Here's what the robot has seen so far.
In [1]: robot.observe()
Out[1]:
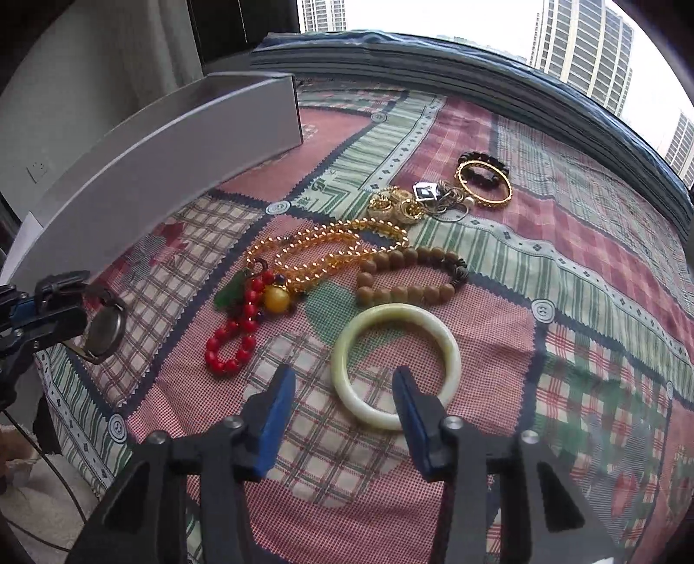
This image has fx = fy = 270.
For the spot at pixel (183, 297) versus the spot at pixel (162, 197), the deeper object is the spot at pixel (162, 197).
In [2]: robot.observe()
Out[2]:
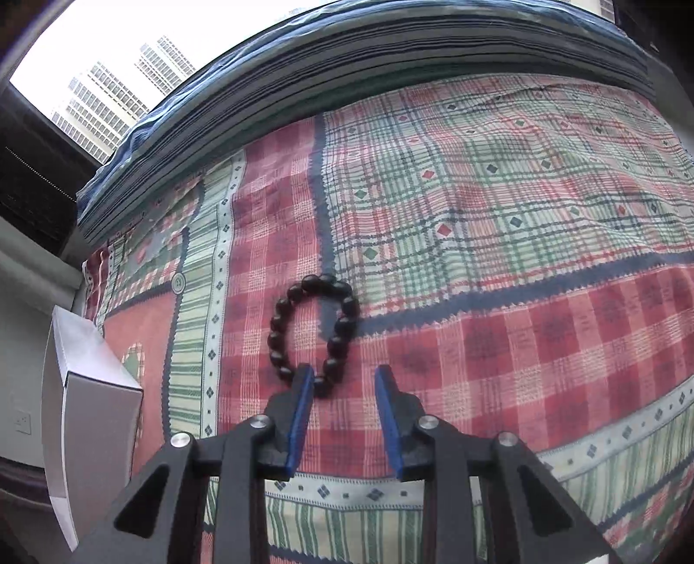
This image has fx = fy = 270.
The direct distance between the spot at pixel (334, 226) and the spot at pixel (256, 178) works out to 128 millimetres.
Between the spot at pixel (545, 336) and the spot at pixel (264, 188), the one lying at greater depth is the spot at pixel (264, 188).
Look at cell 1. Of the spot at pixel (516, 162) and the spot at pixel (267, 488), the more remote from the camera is the spot at pixel (516, 162).
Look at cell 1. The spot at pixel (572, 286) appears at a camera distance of 173 millimetres.
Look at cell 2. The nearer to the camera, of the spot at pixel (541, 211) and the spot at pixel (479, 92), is the spot at pixel (541, 211).
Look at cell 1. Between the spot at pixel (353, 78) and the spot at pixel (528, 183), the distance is 437 millimetres.
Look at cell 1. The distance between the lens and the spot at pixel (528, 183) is 248 millimetres.
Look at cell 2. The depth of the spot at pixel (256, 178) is 252 millimetres.
